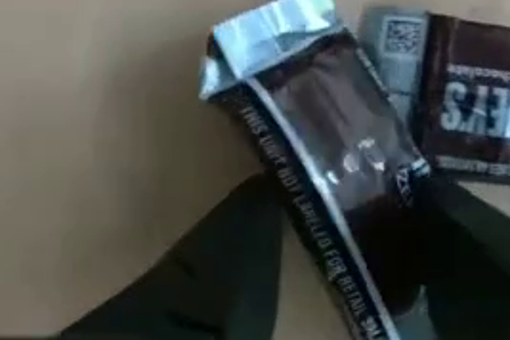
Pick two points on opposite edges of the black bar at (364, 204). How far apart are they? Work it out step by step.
Physical size ≈ 2.1 cm
Edge pixels: (301, 240), (426, 170)
Apparent size = √((426 − 301)² + (240 − 170)²) = 143 px
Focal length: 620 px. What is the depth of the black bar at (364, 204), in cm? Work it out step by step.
Distance from the camera = focal length × physical size / apparent size = 620 × 2.1 / 143 = 9.1 cm
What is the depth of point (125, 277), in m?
0.09
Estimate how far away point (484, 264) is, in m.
0.08
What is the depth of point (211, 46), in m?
0.08
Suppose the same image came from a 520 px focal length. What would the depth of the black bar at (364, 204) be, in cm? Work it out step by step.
Distance from the camera = focal length × physical size / apparent size = 520 × 2.1 / 143 = 7.6 cm
